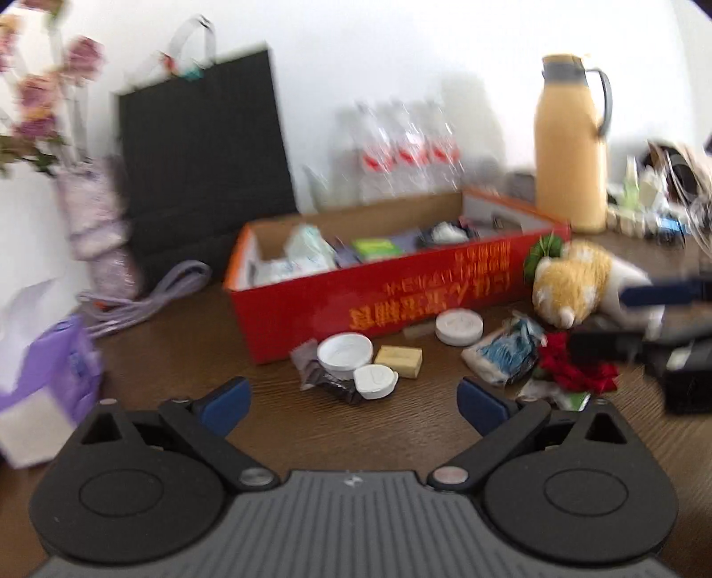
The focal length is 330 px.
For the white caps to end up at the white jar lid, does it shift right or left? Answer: Right.
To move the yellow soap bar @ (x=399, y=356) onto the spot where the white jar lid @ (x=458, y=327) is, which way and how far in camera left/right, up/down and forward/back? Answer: 2.1 inches right, 0.7 inches up, 1.0 inches forward.
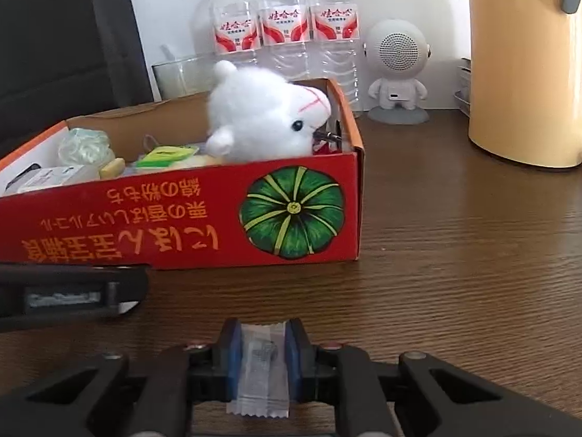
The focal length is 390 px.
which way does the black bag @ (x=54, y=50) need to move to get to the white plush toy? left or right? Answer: Right.
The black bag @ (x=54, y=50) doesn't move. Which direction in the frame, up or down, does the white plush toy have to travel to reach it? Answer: Up.
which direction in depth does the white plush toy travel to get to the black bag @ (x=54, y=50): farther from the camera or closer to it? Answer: Farther.
